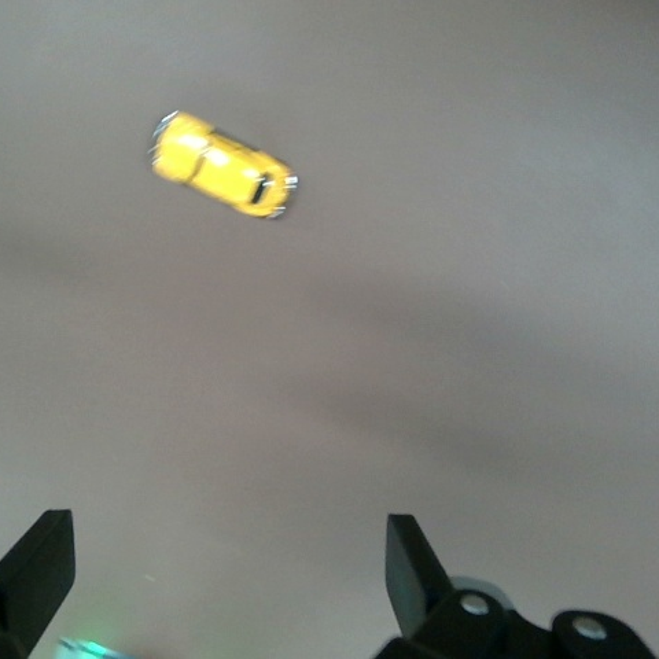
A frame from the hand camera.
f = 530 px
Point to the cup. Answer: Not found
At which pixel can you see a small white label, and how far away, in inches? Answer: Can't see any small white label
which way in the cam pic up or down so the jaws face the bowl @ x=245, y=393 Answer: No bowl visible
